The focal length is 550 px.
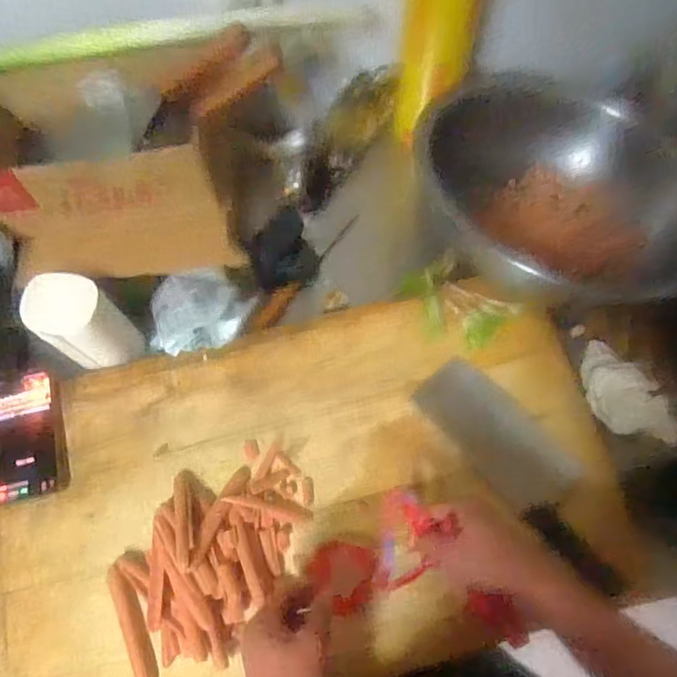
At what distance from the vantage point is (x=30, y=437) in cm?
68.1

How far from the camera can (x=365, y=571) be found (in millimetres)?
631

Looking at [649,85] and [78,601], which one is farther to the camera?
[649,85]

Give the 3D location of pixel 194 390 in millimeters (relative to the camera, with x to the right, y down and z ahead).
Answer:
(-187, 69, 718)

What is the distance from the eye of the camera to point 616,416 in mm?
694

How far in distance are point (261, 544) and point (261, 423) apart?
147mm

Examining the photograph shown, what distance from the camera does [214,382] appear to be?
0.720m

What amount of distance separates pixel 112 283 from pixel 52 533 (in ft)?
1.056

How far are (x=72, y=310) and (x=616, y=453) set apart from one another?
684 millimetres

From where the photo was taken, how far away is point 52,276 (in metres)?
0.635

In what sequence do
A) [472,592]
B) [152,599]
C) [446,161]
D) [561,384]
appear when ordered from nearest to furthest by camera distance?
[472,592], [152,599], [561,384], [446,161]

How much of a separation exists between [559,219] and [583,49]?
0.430 metres

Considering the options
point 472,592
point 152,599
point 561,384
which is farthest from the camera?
point 561,384

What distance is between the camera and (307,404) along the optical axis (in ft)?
2.325

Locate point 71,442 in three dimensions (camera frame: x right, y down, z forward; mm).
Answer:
(-331, 130, 689)

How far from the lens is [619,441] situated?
69.5cm

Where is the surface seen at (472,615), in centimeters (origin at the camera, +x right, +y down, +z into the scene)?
(13.3, 27.6, 53.2)

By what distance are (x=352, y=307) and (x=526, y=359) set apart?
0.249 m

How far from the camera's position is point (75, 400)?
70.8cm

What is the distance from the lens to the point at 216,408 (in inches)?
27.80

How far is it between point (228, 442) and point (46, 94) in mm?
499

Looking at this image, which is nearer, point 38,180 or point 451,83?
point 38,180

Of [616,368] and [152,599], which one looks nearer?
[152,599]
